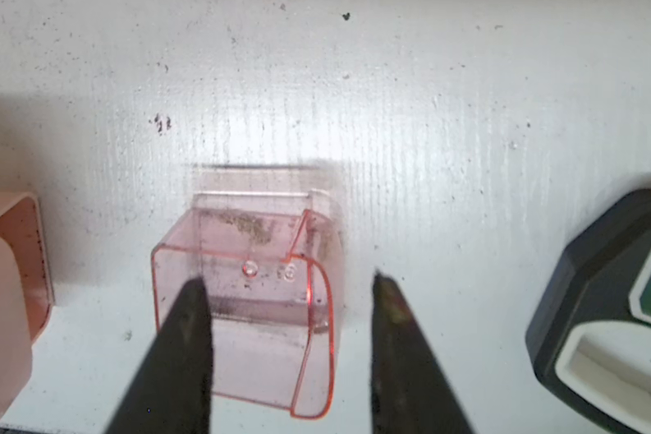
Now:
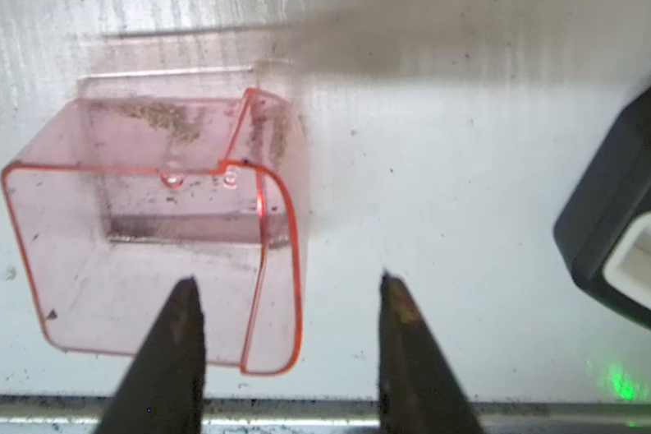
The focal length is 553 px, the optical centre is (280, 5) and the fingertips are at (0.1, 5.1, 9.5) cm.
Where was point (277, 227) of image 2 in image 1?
[320, 316]
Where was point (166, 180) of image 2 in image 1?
[245, 271]
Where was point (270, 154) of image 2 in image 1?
[318, 255]
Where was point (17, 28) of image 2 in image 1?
[160, 157]
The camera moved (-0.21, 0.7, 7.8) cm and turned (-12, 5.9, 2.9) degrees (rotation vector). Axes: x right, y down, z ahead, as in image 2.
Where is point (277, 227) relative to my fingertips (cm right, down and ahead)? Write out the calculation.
In image 1: (320, 316)
Lens distortion: small, but non-square pixels can throw off triangulation
Depth by eye: about 14.8 cm
Right of the camera: about -0.1 cm
Down from the camera: about 5.5 cm
From the fingertips = (right, down, depth) - fingertips = (-0.1, 5.5, 14.8) - (0.1, 5.1, 9.5) = (-0.2, 0.4, 5.3) cm
If I closed now, would that point be between the fingertips? no
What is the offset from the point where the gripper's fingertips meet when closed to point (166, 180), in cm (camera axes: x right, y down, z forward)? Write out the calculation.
In image 1: (245, 271)
Lens distortion: small
Without the rotation = (245, 271) rotated by (12, -5.9, -2.9) degrees = (202, 144)
Parallax in x = 202 - 166 = 36 px
Pixels from centre = 202 - 280 = -78 px
Depth = (focal length * move right - pixels from centre * move ahead) / parallax = (553 * (-0.21) - (-78) * 7.8) / 36 = (-116.13 - (-608.4)) / 36 = 492.27 / 36 = 13.7 cm
Right of the camera: about -2.8 cm
Down from the camera: about 4.0 cm
From the fingertips = (right, down, depth) - fingertips = (-2.8, 4.0, 13.7) - (0.1, 5.1, 9.5) = (-2.9, -1.1, 4.2) cm
If I closed now, would that point be between the fingertips? no
